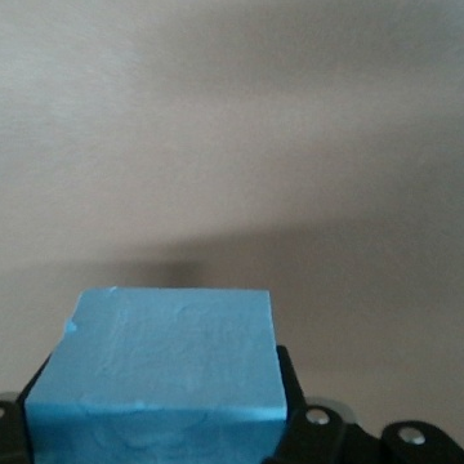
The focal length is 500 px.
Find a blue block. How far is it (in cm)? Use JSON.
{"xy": [156, 405], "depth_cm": 11.4}
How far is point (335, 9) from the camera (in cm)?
17.1
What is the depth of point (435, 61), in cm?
17.3
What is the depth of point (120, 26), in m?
0.177
